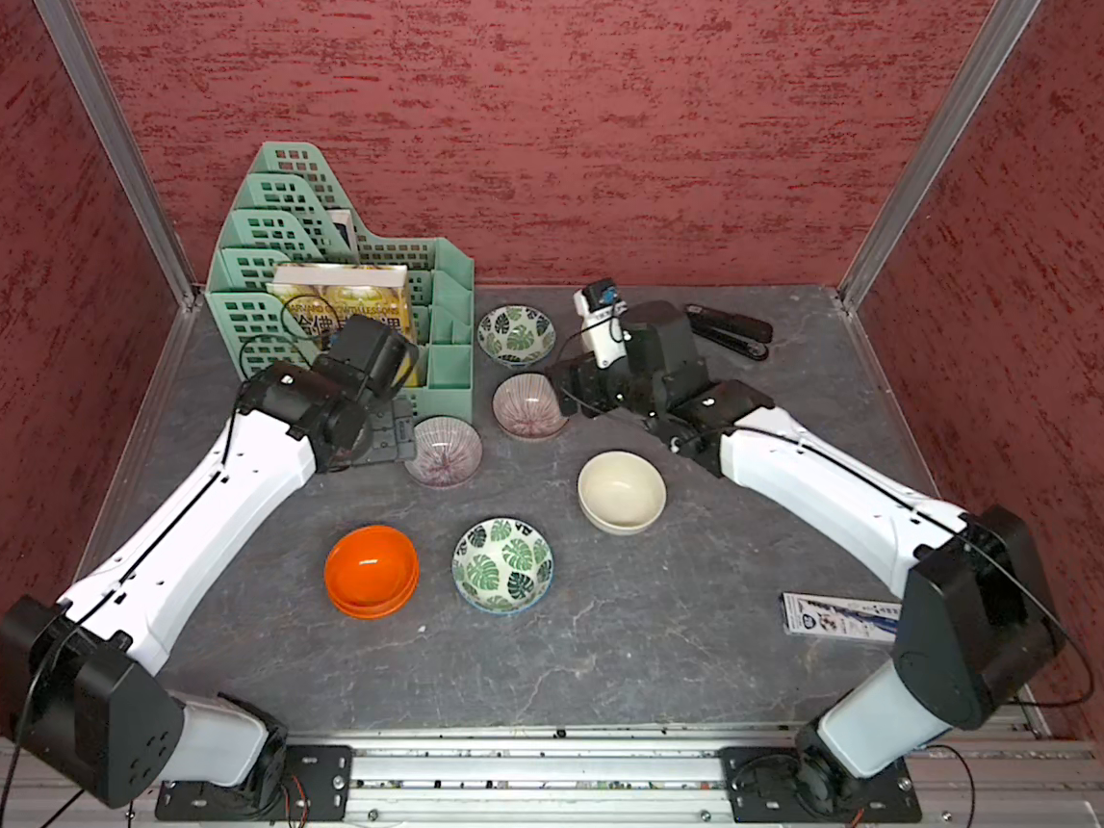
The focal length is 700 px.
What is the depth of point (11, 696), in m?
0.422
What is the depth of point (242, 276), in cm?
92.6
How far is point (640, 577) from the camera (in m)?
0.911
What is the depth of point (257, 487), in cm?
49.2
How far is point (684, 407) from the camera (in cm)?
63.8
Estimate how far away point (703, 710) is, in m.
0.808
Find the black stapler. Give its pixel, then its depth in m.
(746, 336), 1.127 m
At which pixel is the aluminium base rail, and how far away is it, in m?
(406, 789), 0.764 m
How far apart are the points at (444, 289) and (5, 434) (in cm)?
64.3
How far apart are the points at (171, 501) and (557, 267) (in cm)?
88.3
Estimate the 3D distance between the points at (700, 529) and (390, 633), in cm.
43.3
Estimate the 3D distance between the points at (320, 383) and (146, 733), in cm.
25.4
